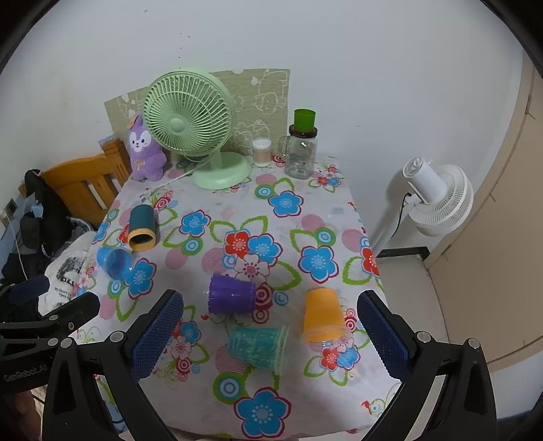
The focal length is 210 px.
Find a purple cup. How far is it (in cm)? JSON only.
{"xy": [230, 296], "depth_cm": 30.0}
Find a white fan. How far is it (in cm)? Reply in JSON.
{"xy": [440, 204], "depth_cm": 52.4}
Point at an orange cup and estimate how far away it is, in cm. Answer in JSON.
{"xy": [323, 317], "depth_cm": 27.5}
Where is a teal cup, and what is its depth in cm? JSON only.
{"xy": [259, 346], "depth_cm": 24.9}
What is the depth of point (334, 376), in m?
0.266
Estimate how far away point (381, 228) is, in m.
0.980
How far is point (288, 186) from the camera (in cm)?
54.8
